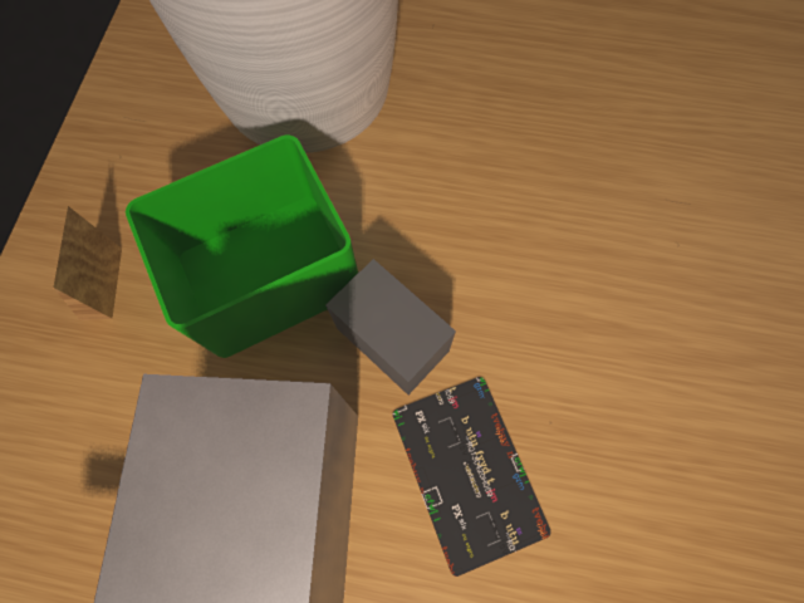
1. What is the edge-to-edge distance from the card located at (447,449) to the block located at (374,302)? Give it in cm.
0.4
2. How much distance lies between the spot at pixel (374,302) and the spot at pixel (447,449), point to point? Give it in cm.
8.7
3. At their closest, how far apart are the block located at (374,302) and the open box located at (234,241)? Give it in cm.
0.6
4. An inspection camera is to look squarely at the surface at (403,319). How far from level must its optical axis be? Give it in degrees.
90
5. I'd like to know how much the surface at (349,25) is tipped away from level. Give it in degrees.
88
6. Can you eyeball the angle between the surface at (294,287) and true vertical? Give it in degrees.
0
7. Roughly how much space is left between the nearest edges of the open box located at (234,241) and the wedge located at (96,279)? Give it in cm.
3.4
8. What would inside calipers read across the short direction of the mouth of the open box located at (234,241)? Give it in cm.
7.0
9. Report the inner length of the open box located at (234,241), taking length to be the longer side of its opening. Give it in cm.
8.7
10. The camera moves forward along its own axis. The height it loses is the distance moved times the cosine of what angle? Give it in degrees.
19
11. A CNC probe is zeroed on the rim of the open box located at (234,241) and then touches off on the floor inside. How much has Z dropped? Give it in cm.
5.8
